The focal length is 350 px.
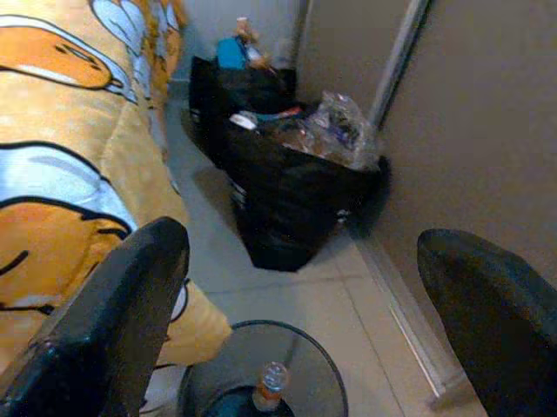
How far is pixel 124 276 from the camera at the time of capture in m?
0.068

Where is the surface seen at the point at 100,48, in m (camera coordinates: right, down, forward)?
(-0.230, -0.205, 0.454)

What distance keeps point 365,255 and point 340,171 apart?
311mm

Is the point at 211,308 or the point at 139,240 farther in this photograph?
the point at 211,308

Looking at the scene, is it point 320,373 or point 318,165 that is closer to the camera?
point 320,373

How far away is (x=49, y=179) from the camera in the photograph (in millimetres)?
284

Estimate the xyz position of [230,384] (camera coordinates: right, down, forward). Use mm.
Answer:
(-89, 325, 645)

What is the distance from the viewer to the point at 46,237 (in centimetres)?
27.3

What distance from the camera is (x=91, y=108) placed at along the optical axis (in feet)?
1.202

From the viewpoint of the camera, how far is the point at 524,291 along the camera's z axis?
6.7 centimetres

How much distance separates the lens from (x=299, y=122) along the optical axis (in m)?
0.948

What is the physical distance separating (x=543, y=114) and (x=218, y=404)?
0.749 meters

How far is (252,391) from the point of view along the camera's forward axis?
650mm

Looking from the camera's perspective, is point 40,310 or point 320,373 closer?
point 40,310

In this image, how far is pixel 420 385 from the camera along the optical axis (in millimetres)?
802

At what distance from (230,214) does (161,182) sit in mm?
601

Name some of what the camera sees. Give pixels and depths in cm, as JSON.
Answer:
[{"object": "orange cap", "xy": [271, 382], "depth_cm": 58.6}]

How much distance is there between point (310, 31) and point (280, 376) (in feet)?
3.802
